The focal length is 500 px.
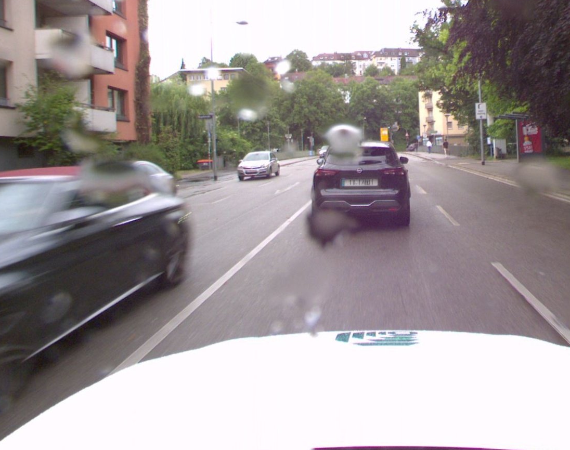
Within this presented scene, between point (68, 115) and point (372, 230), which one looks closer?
point (372, 230)

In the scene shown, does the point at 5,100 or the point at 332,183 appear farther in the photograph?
the point at 5,100

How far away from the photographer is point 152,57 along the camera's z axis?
98.1ft

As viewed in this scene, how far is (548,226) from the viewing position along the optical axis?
8365mm

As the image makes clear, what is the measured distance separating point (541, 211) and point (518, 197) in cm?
284

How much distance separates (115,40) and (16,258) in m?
26.9

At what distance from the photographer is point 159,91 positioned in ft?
139

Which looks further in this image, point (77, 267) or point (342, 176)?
point (342, 176)

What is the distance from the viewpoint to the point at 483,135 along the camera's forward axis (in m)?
38.9

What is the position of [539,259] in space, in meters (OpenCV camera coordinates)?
(3.29, 0.46, 6.20)

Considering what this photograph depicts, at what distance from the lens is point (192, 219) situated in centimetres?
658

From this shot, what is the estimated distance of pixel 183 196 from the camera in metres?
6.56

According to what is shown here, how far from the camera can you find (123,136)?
27919 millimetres

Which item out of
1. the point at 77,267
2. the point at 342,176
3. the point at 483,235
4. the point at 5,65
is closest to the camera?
the point at 77,267

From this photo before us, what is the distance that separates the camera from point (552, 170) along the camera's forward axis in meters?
18.6

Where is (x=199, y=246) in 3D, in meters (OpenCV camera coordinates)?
(-1.03, 0.23, 6.91)

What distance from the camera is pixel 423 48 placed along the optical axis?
39.0m

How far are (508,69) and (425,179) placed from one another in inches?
224

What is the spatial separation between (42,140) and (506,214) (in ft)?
52.4

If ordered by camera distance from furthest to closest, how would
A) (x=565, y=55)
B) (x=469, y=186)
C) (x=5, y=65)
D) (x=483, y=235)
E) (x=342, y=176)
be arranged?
(x=5, y=65) > (x=469, y=186) > (x=565, y=55) > (x=342, y=176) > (x=483, y=235)

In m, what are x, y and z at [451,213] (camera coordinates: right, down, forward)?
(3.59, -0.22, 10.43)

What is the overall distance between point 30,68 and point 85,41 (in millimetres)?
2870

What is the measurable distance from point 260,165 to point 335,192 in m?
18.5
